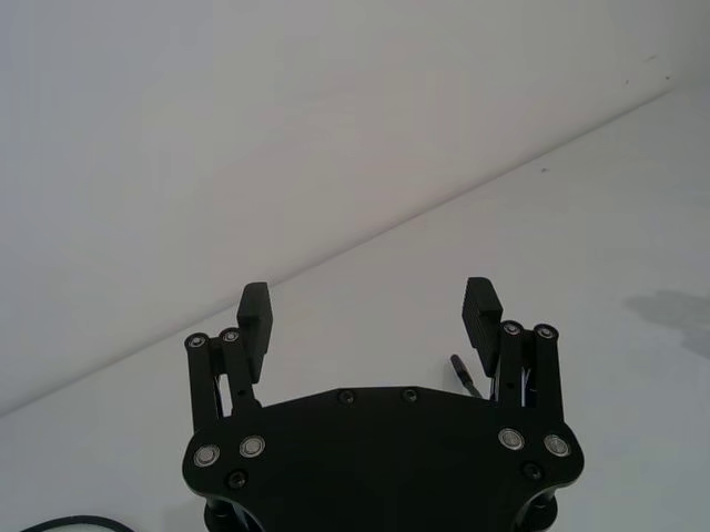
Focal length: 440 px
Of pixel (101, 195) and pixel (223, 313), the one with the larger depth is pixel (223, 313).
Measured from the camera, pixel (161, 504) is 0.38 m away.
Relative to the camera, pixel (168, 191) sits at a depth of 0.45 m.
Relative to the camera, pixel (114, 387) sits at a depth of 0.49 m.
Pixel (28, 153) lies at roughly 0.37 m from the camera.
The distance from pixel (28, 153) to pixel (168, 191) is 0.12 m.
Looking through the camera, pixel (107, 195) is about 0.42 m away.
